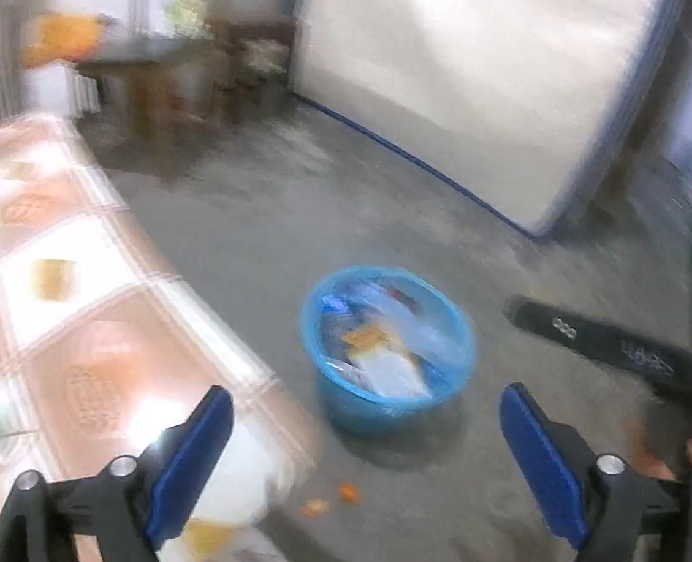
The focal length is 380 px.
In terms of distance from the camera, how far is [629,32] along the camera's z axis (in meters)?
0.666

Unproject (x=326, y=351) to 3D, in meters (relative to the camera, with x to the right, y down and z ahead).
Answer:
(-0.029, 0.102, 0.543)

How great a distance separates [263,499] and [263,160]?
48.28 inches

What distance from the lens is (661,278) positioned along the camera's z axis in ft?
4.060

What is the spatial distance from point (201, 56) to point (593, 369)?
1429mm

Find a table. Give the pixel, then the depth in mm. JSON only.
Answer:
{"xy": [60, 330], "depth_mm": 169}

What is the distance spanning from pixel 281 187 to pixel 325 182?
0.150m

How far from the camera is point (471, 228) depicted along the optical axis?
115.8 cm

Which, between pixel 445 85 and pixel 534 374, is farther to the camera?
pixel 445 85

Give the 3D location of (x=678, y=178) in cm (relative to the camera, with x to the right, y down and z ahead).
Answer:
(367.3, -119.5, 285.9)

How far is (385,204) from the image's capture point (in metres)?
1.163

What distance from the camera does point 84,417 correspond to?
0.141 m

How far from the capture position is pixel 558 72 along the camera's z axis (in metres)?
0.882

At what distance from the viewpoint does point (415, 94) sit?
4.128ft

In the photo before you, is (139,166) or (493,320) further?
(139,166)

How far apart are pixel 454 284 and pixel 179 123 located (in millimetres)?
1216

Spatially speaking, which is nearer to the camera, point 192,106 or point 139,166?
point 139,166

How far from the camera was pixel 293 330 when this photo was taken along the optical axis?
77.8cm
